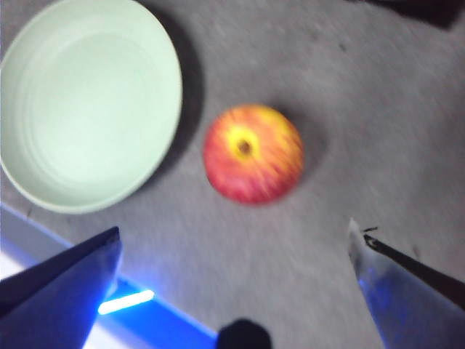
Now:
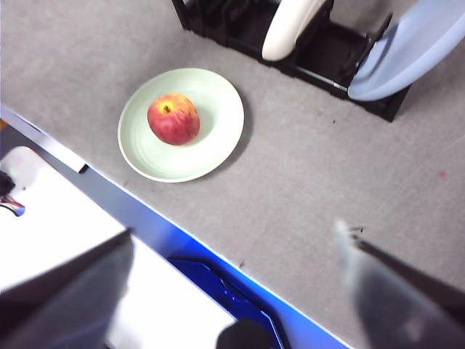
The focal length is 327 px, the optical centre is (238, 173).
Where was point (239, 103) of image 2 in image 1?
[169, 47]
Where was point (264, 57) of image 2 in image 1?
out of view
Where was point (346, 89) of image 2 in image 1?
out of view
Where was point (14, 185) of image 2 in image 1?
out of view
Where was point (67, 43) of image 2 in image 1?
out of view
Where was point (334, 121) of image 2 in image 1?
[343, 47]
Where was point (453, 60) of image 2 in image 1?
out of view
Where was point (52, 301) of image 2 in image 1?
on the gripper
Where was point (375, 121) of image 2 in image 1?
[418, 31]
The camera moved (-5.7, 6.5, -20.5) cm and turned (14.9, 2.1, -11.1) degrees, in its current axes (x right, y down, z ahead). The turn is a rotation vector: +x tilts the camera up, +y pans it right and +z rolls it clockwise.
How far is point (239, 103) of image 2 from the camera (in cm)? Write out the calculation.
Match in image 1: (169, 47)
Lens distortion: small
With the camera's turn undone = (169, 47) rotated by (-14.9, -2.1, 11.1) degrees = (178, 126)
Shift in x = 178 - 239 = -61 px
Pixels from centre = 178 - 238 = -60 px
Depth = (focal length * move right - pixels from centre * move ahead) / shift = (327 * (-5.7) - (-60) * (-20.5)) / (-61) = (-1863.9 - 1230) / (-61) = -3093.9 / (-61) = 50.7 cm
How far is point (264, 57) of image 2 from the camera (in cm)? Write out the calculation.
Match in image 1: out of view, so can't triangulate
Depth ~ 46.4 cm
